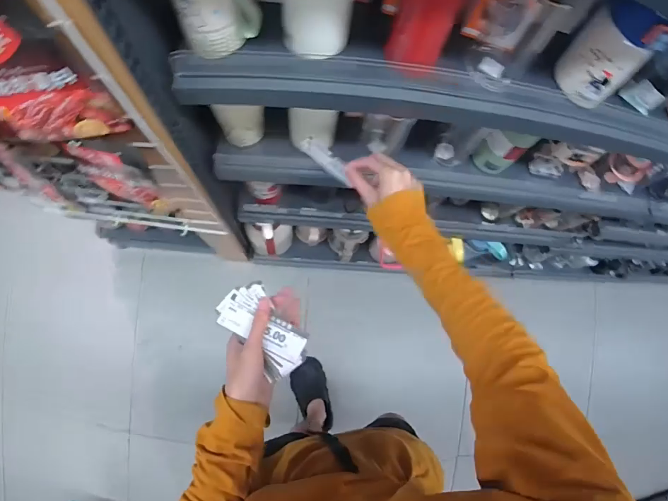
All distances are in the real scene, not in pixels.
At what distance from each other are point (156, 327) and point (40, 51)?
135.7cm

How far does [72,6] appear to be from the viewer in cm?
22.1

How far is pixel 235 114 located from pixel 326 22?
0.257 meters

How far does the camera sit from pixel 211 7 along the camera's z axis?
0.341m

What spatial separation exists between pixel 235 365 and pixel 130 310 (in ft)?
3.812

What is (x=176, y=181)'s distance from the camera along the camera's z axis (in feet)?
1.747

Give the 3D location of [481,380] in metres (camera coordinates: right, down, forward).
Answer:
(0.162, 0.140, 0.438)

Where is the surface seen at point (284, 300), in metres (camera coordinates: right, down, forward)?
(-0.059, 0.061, 0.518)

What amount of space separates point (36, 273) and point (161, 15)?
1400 millimetres

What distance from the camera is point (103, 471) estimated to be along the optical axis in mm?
1333

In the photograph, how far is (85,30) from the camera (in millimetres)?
250

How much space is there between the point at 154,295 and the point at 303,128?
1066 mm

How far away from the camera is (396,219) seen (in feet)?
1.695

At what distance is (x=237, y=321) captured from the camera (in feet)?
1.559

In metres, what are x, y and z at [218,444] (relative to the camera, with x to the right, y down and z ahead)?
(-0.118, 0.208, 0.418)

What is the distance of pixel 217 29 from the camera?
1.247 ft

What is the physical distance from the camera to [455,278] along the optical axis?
49.0 cm

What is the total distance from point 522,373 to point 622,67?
0.343 meters
